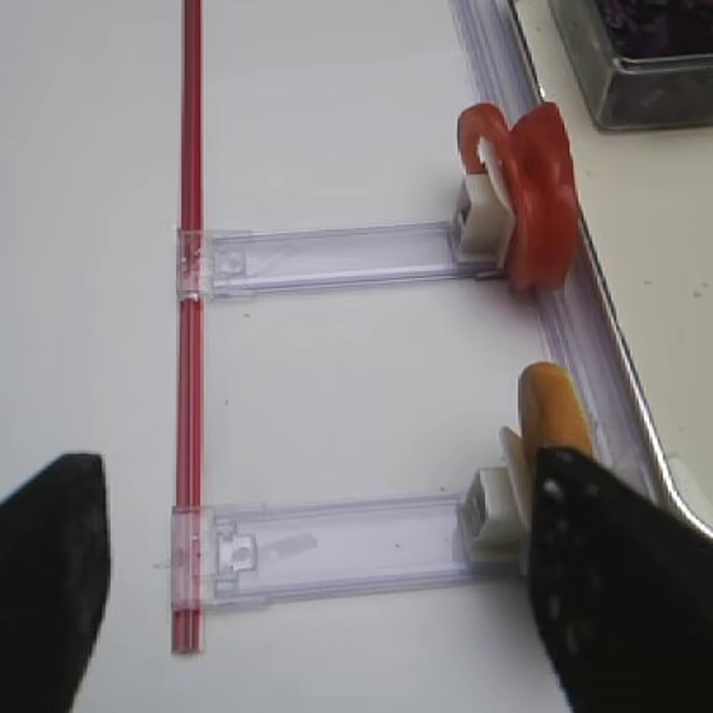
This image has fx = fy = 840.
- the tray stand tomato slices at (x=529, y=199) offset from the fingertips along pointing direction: 24.4 centimetres
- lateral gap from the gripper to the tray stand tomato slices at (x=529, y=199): Right by 9.1 centimetres
